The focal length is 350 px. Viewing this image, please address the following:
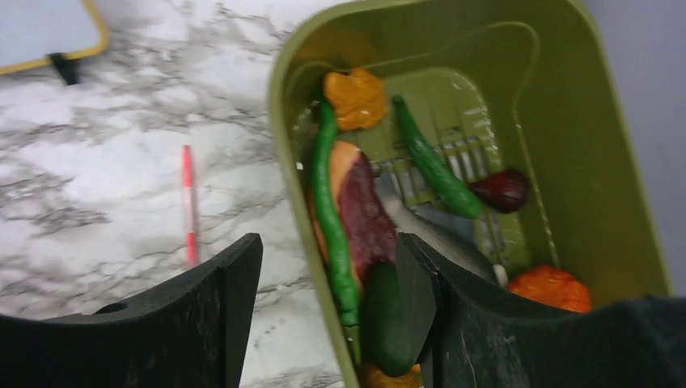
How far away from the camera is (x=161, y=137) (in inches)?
14.60

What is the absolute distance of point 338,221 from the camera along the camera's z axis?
1.105ft

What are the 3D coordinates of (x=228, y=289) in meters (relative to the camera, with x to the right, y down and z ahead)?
(-0.034, 0.027, 0.101)

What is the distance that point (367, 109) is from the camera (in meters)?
0.358

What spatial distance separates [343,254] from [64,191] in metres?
0.289

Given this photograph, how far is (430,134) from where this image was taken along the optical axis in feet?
1.335

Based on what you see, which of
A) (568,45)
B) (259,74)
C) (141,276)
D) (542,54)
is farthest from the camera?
(259,74)

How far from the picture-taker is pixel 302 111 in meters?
0.358

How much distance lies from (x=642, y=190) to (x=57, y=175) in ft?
1.769

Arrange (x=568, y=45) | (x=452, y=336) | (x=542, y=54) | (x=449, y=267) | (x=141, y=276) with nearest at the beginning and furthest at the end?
(x=452, y=336) → (x=449, y=267) → (x=568, y=45) → (x=542, y=54) → (x=141, y=276)

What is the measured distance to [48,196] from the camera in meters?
0.347

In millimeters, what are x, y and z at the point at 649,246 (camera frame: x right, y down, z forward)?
(253, 42, 288)

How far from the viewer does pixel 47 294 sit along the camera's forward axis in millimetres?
344

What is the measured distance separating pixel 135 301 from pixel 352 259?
0.285 metres

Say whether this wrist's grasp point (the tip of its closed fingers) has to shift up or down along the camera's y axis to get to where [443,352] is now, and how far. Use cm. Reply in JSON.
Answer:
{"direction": "down", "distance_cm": 1.9}

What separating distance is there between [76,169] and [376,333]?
0.340 metres

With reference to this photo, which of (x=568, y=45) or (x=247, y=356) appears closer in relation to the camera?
(x=568, y=45)

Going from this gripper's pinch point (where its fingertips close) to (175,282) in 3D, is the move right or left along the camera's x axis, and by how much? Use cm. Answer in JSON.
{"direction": "left", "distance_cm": 3.7}

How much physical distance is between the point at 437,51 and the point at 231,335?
0.351 m

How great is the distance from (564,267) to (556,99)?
180 mm

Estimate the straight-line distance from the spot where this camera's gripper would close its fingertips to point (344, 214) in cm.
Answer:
20.1

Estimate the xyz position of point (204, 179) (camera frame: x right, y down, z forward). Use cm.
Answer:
(-15.2, -1.9, 37.7)

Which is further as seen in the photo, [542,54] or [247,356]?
[247,356]

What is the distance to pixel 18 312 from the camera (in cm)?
33.8

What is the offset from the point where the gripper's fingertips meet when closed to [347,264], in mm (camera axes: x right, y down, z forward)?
(9, 48, 190)

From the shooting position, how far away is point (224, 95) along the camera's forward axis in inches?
15.18

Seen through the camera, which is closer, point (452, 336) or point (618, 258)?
point (452, 336)
